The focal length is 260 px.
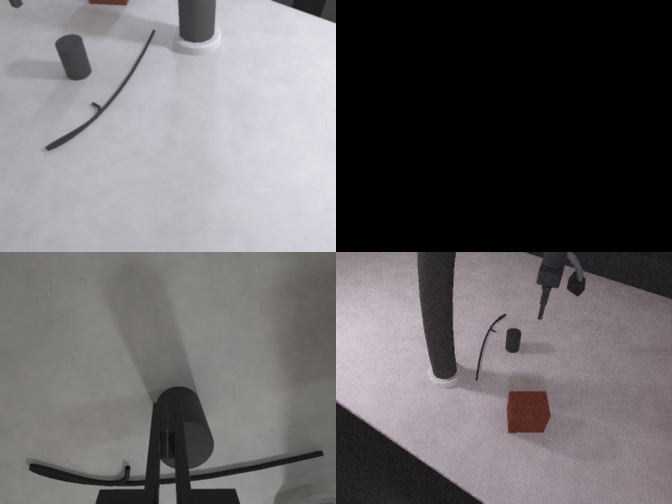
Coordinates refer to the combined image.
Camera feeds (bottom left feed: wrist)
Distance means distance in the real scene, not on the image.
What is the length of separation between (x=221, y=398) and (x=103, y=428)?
0.410 feet

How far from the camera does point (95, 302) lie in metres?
0.21

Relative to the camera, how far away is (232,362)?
24.2cm

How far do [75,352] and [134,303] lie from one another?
7.0cm

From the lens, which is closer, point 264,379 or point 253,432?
point 264,379

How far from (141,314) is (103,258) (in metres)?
0.05

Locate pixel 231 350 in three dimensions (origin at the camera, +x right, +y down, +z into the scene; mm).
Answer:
(59, -26, 238)

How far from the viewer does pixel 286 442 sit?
11.11 inches

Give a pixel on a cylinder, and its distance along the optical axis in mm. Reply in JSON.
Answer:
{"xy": [193, 426], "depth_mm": 192}

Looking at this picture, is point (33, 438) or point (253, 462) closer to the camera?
point (33, 438)

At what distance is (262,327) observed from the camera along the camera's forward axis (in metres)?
0.23

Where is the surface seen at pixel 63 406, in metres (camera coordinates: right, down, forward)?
(-0.103, 0.028, 0.251)

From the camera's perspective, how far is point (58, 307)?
0.706ft

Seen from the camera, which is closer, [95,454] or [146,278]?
[146,278]

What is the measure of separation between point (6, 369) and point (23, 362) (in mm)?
18

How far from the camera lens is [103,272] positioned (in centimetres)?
20.6

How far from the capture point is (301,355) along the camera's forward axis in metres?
0.24

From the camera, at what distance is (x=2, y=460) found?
272 millimetres
